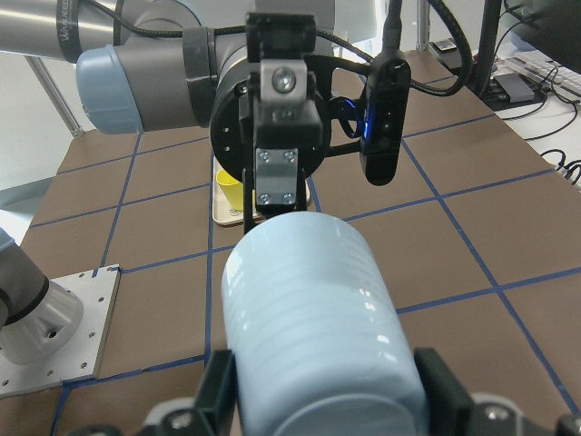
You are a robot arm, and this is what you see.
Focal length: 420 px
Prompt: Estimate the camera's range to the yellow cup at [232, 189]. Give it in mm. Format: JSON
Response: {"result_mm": 891}

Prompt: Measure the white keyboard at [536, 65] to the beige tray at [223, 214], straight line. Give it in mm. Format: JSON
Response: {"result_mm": 1001}

